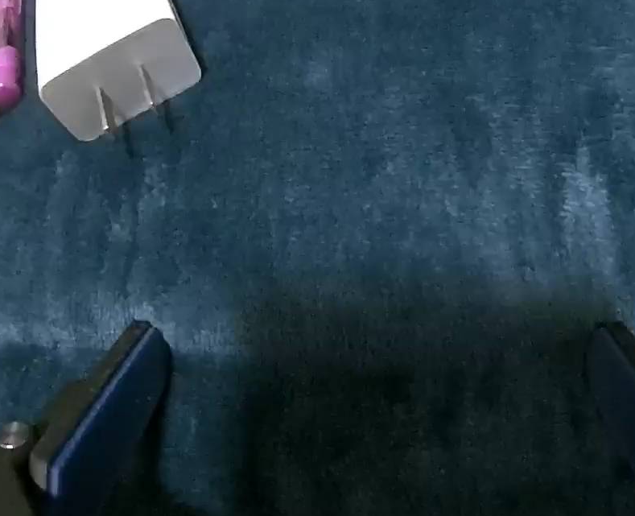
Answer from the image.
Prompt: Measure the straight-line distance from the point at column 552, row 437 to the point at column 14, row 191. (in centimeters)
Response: roughly 15.3 centimetres

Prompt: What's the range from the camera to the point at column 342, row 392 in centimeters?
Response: roughly 10.0 centimetres

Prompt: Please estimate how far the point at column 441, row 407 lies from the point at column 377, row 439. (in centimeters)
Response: roughly 1.4 centimetres

